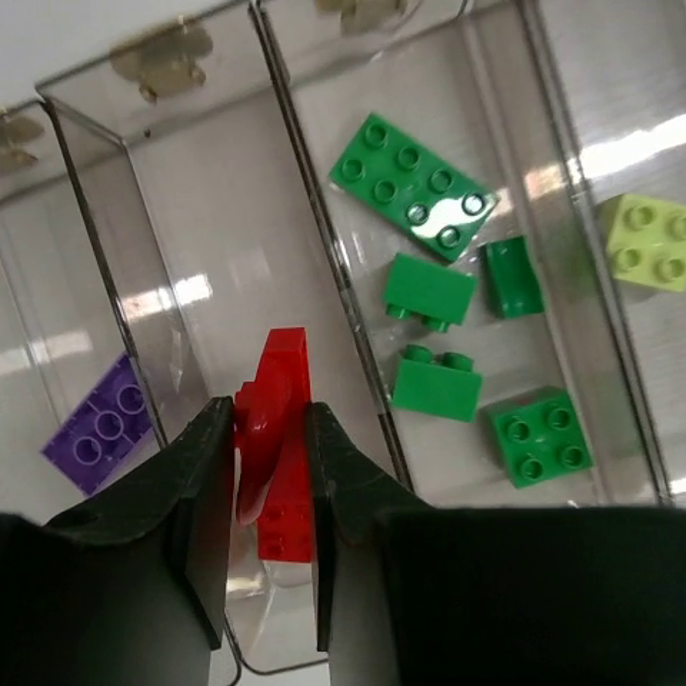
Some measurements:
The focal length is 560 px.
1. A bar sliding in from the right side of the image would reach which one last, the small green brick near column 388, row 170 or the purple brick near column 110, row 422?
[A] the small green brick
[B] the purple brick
B
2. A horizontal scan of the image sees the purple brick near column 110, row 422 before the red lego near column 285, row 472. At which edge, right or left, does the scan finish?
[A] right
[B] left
A
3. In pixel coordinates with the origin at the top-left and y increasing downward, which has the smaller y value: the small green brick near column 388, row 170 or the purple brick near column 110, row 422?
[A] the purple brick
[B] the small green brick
B
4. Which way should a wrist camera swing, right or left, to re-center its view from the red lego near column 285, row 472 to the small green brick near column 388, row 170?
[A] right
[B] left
A
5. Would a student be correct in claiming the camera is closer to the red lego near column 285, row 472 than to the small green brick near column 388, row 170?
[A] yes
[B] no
A
